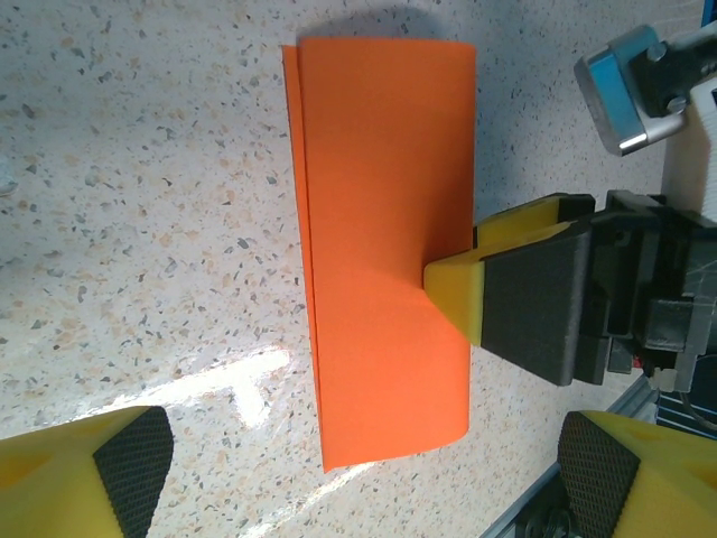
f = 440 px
Figure out the length of the paper. No need to be exact. -> Roughly 193 millimeters
From the camera, how far is the paper? No need to be exact. -> Roughly 187 millimeters
